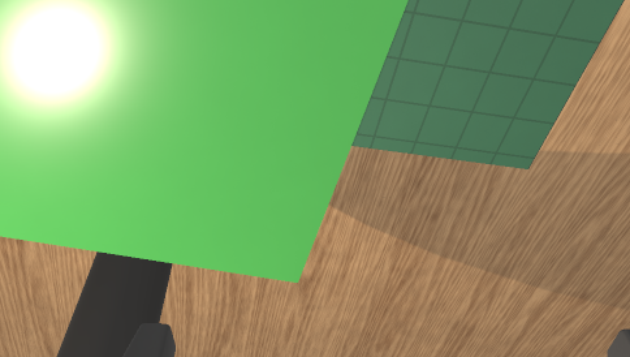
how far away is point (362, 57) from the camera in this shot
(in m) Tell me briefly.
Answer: Roughly 0.28 m from the viewpoint.
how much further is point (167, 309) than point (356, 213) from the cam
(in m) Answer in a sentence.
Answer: The gap is 0.19 m.
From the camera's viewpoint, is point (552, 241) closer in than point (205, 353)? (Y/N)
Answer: Y
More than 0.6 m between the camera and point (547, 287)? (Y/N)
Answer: Y
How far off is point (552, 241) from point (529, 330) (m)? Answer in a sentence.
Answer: It comes to 0.36 m.
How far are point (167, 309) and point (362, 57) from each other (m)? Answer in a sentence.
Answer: The distance is about 1.25 m.
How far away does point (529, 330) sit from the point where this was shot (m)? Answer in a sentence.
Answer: That's 1.50 m.
